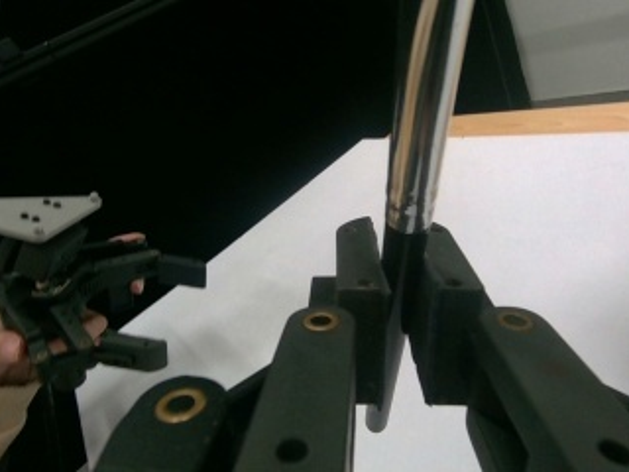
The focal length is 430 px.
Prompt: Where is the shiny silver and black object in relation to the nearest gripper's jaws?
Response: It is held between the two jaws.

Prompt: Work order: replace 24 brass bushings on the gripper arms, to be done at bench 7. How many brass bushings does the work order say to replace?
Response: The work order says to replace 24 brass bushings.

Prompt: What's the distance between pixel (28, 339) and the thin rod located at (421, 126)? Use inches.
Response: 11.6 in

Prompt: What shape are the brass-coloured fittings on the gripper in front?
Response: Round rings

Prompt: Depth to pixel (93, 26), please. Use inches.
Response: 39.2 in

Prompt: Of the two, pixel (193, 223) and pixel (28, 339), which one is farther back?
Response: pixel (193, 223)

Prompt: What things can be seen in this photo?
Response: Two black grippers, a shiny rod, a hand, a white surface

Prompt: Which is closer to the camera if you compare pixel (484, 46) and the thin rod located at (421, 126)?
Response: the thin rod located at (421, 126)

